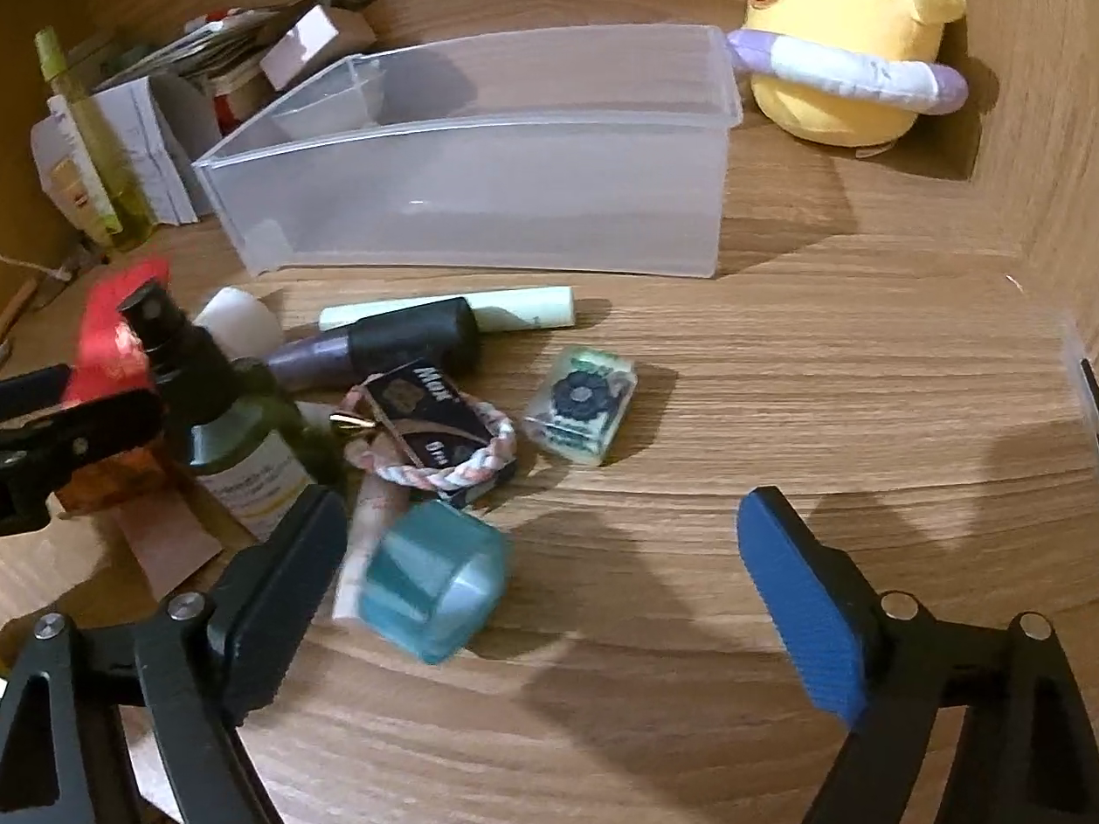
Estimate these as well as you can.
Query: With a depth crop keeping only points farther than some threshold, which of the yellow chick plush or the green spray bottle at [235, 408] could be kept while the other is removed?
Result: the yellow chick plush
Query: Suppose both were swapped for identical balls at the same spots. Which ball would appear larger, the yellow chick plush or the green spray bottle at [235, 408]?
Result: the green spray bottle
Query: Moving rightward in the image from the small soap-like block at [580, 412], is the gripper heading toward or away from the green spray bottle at [235, 408]?
Result: away from
Query: In the camera's view, should the gripper head left or right to get from the green spray bottle at [235, 408] to the yellow chick plush?
Result: right
Query: Sweeping your eyes across from the right edge, would the yellow chick plush be seen before or after the midpoint?
Result: before
Query: Would the green spray bottle at [235, 408] have a smaller row number than the yellow chick plush in an image array where row 0 is the top?
Result: no
